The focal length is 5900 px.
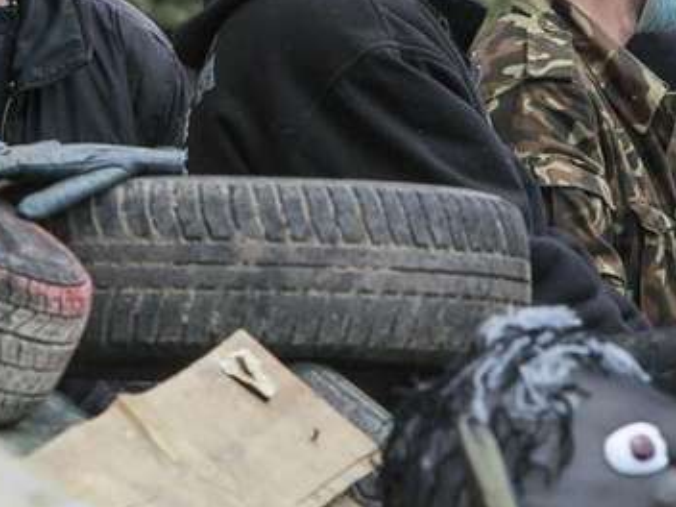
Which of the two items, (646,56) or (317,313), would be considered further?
(646,56)

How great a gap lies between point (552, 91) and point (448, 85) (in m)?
1.02

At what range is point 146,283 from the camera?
8286 mm

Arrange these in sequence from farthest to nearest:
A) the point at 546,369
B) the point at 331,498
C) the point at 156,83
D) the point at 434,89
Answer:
the point at 156,83 → the point at 434,89 → the point at 331,498 → the point at 546,369

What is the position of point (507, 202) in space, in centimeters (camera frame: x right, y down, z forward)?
(25, -8, 880)

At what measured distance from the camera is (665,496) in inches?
228

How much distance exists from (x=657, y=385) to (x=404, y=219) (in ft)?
1.48

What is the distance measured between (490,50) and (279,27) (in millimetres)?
1133

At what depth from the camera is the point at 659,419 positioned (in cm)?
589

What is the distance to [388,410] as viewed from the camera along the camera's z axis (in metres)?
8.57

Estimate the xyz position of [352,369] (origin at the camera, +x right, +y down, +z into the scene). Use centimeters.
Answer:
(2, 17, 861)

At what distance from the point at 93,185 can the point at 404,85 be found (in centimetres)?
118

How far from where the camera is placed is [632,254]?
34.3 ft

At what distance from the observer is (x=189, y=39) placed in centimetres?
1006

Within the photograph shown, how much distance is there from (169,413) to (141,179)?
1.11 meters

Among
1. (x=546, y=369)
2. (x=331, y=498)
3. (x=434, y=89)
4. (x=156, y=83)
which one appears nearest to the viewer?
(x=546, y=369)

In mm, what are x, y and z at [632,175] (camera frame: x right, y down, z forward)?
(523, -138, 10480)

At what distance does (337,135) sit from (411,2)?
0.40 m

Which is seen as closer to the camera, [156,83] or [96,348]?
[96,348]

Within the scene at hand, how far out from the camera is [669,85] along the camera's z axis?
11207 mm

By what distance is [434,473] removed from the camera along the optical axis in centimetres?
590

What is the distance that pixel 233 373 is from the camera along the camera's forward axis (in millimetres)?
7610

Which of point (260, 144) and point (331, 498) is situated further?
point (260, 144)
